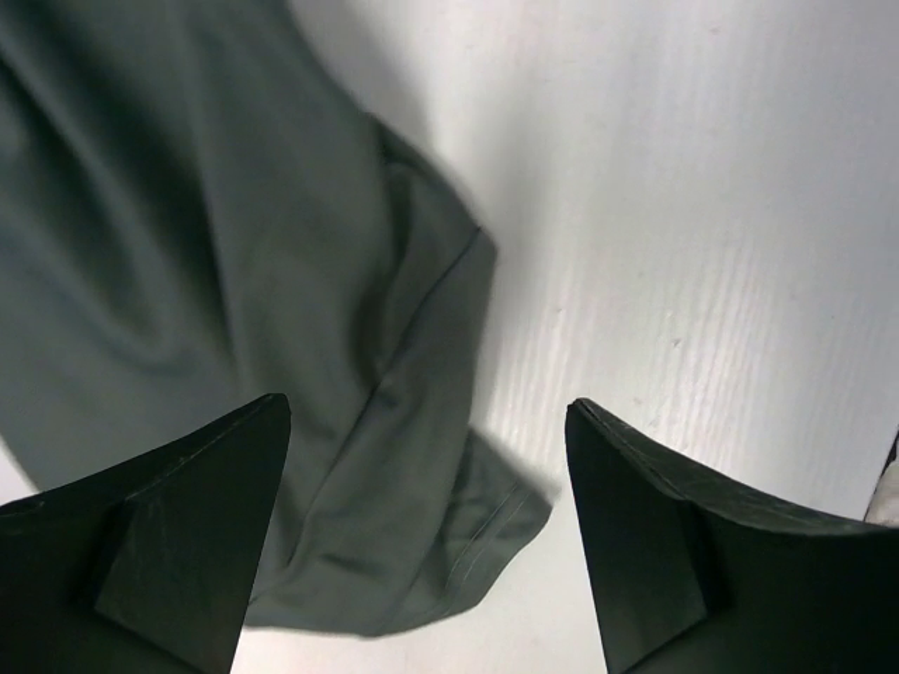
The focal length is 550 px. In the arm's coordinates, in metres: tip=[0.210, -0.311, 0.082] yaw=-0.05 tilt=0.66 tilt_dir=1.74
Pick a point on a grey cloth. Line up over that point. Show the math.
Grey cloth: at (222, 238)
Where the gripper would land: (450, 364)
Gap right in the picture ≈ -0.079 m
Gap up in the picture ≈ 0.043 m
Picture right, in the arm's axes = (cos(yaw), sin(yaw)) = (cos(-0.05), sin(-0.05)) = (0.999, -0.050)
Picture up, in the arm's axes = (-sin(yaw), cos(yaw)) = (0.050, 0.999)
Move = gap right × picture right + gap up × picture up = -0.079 × (0.999, -0.050) + 0.043 × (0.050, 0.999) = (-0.077, 0.047) m
New position = tip + move = (0.210, -0.311) + (-0.077, 0.047) = (0.133, -0.264) m
Length of the move = √((-0.077)² + 0.047²) = 0.090 m
Lined up before moving (within 0.02 m)? 0.090 ≥ 0.02, so no
